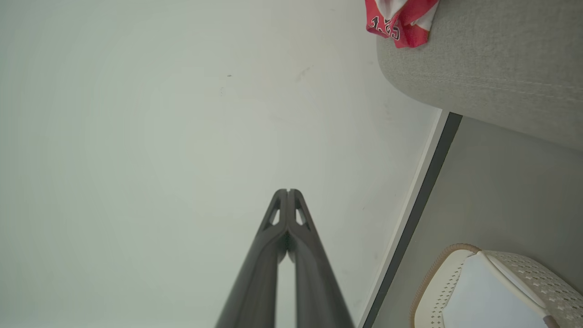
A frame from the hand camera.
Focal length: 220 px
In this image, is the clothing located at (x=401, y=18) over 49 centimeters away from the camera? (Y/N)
N
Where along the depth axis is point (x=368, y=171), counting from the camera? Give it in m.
about 0.64 meters
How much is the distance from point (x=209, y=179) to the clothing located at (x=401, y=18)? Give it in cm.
about 54 centimeters
